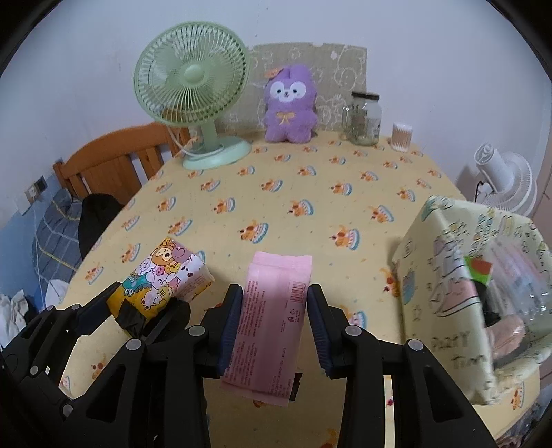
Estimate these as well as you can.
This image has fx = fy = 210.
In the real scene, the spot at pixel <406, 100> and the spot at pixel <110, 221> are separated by 108.1 cm, point to point.
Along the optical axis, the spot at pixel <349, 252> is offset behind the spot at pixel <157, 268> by 10.6 cm.
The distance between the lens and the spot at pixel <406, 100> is 44.1 cm.
